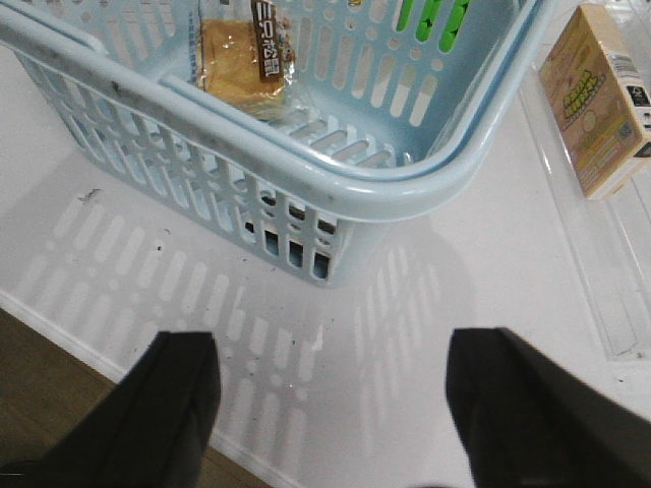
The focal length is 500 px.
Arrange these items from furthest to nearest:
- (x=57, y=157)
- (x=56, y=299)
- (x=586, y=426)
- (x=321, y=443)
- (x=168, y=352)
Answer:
(x=57, y=157)
(x=56, y=299)
(x=321, y=443)
(x=168, y=352)
(x=586, y=426)

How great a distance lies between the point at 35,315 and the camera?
0.350 meters

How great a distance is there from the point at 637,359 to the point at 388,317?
0.619ft

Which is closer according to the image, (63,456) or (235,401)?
(63,456)

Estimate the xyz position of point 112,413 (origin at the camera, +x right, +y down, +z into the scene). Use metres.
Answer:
(-0.035, 0.030, 0.083)

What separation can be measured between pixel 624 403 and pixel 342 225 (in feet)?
0.850

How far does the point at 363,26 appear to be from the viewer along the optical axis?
1.271ft

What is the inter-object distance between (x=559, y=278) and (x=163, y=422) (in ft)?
1.279

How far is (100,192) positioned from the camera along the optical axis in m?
0.400

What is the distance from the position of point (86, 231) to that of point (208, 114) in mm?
220

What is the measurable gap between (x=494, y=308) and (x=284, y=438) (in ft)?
0.604

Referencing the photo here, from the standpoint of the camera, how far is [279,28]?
0.392 meters

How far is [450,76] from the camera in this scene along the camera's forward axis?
1.227 ft

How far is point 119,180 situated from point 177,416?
0.361m

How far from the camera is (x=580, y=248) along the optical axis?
16.55 inches

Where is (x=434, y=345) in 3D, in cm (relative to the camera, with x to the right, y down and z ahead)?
(8.2, 8.3, 36.8)

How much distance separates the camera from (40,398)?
1.035 m

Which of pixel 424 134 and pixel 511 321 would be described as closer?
pixel 511 321

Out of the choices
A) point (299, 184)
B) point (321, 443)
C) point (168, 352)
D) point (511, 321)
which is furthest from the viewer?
point (511, 321)

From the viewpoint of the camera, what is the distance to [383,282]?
388 millimetres

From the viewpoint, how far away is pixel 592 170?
0.427 meters

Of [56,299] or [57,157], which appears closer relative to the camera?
[56,299]

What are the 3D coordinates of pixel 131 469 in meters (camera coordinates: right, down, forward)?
(-0.027, 0.034, 0.071)
